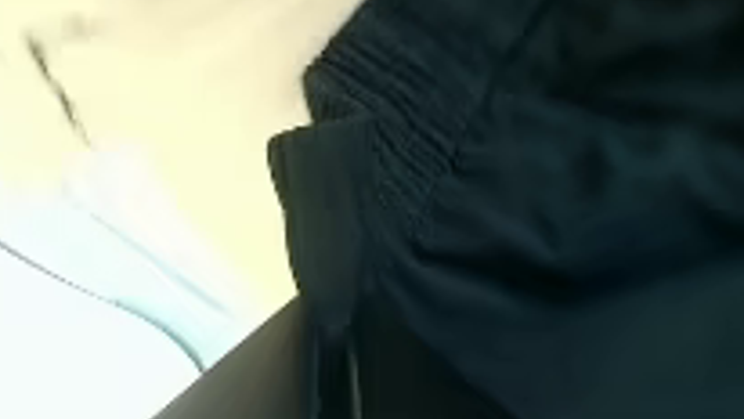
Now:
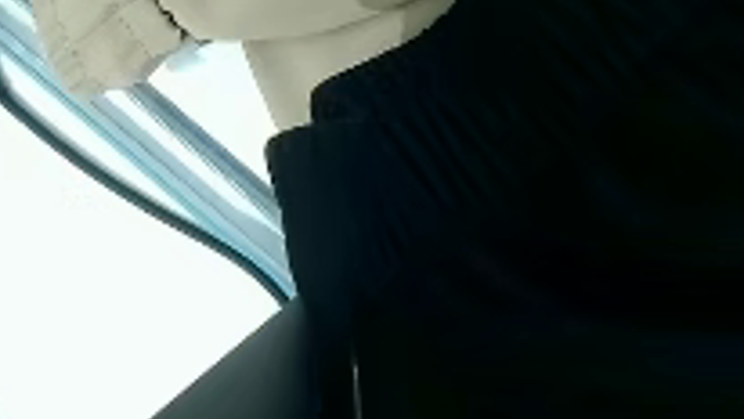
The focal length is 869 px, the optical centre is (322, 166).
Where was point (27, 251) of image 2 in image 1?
out of view
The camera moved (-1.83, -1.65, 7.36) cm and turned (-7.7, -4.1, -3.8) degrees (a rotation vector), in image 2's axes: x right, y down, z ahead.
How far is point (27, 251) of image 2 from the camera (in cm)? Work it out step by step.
In image 1: out of view, so can't triangulate
Depth by eye ~ 32.9 cm
